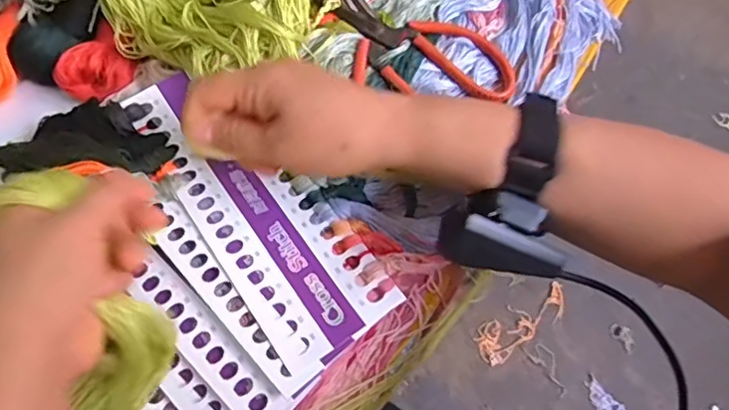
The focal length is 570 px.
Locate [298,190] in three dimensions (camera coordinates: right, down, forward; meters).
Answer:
(-0.046, -0.010, 0.398)

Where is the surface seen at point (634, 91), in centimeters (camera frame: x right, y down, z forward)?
(64.2, -27.1, 134.5)

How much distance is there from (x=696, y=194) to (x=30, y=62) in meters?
0.510

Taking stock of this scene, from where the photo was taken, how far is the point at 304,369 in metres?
0.340

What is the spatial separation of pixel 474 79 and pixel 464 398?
72.9 cm

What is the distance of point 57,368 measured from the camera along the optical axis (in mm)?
269

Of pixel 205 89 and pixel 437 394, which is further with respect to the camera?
pixel 437 394

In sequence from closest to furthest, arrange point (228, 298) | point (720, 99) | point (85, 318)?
point (85, 318) → point (228, 298) → point (720, 99)

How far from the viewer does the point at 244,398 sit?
0.337 m

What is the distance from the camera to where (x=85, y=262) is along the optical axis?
291mm

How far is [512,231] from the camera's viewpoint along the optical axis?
1.045 feet

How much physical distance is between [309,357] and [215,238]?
103 mm

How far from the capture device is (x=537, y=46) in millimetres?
460

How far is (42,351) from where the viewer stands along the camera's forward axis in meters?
0.261

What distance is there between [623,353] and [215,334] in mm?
947

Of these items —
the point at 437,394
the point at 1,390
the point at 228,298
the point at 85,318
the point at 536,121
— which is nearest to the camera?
the point at 1,390

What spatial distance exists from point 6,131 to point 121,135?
0.453 feet

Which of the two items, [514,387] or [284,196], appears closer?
[284,196]

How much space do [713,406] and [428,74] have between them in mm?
946

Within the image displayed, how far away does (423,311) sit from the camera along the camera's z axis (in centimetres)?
42.0

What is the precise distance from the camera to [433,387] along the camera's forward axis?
103.4 cm

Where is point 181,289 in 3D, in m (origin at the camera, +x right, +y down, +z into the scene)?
(-0.118, 0.054, 0.370)
